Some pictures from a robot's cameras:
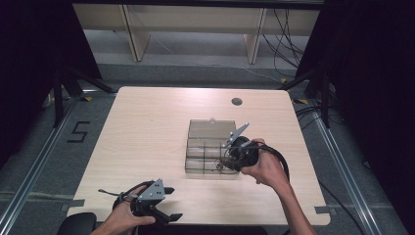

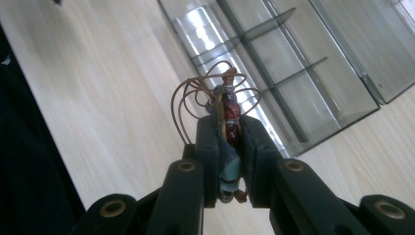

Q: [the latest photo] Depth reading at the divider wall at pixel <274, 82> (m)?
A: 0.224 m
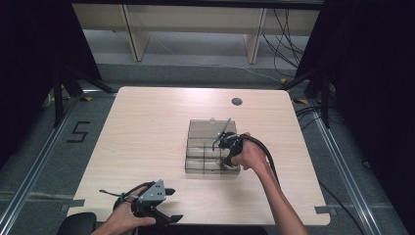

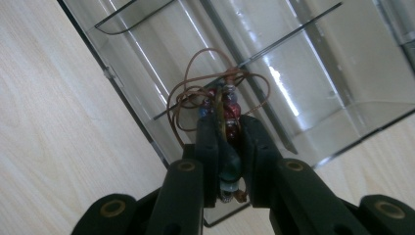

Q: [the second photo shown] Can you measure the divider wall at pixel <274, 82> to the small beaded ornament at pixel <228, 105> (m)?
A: 0.146 m
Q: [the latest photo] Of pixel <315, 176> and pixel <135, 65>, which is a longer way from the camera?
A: Pixel <135, 65>
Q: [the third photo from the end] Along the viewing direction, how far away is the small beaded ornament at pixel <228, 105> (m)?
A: 0.095 m
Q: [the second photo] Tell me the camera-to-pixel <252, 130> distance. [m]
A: 0.086 m
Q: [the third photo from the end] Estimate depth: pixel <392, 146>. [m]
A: 0.219 m
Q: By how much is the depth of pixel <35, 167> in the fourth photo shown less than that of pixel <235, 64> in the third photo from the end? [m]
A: 0.073 m
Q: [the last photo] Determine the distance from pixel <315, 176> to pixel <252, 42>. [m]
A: 0.100 m
